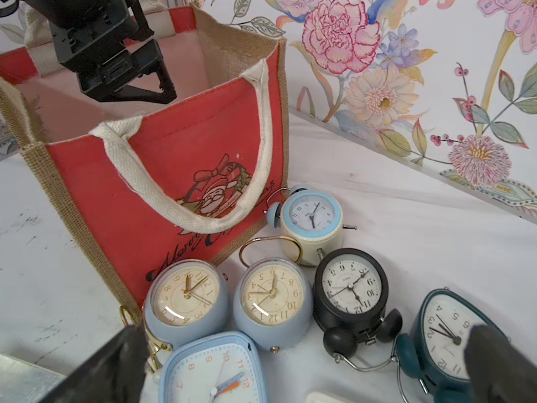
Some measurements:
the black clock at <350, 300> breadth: 8.5 centimeters
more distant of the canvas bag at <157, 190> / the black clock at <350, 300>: The black clock
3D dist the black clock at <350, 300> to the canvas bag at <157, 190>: 22.5 centimeters
